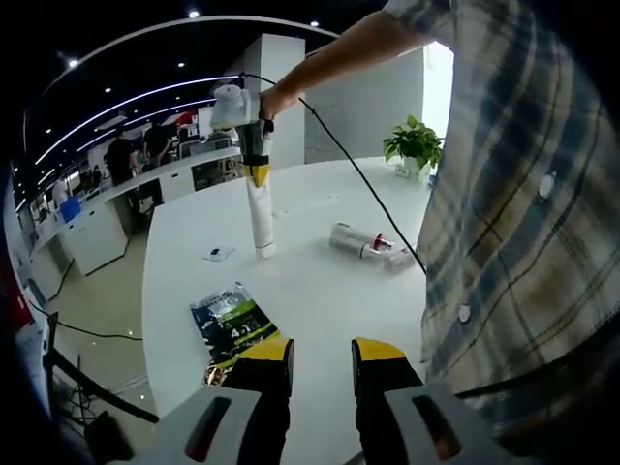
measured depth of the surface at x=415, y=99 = 6 feet
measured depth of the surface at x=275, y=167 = 9 feet
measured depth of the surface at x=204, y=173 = 9 feet
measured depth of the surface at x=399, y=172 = 4 feet
